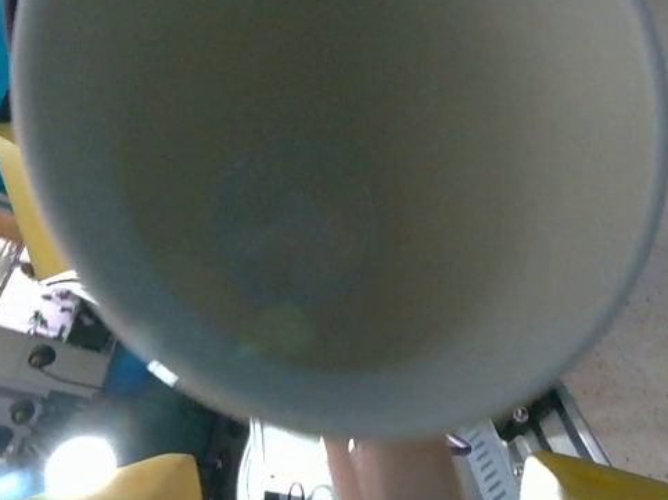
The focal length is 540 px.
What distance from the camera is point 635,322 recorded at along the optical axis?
43.5 cm

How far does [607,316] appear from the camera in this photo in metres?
0.07

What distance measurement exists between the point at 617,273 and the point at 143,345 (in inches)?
2.30

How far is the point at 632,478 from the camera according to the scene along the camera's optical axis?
0.244ft

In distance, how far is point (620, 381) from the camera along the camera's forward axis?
42.6cm

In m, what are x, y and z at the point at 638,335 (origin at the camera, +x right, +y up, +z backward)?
(0.248, -0.070, -0.428)

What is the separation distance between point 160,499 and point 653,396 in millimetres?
427

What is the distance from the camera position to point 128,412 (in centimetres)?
305.7

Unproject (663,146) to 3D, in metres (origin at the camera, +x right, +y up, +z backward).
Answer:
(0.044, 0.014, -0.071)

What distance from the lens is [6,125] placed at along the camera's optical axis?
11.1 cm

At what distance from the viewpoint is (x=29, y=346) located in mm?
3082

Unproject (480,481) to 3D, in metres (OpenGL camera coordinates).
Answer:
(0.142, -0.225, -0.511)

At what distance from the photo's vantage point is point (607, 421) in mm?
423

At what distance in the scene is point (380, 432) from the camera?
0.193 feet
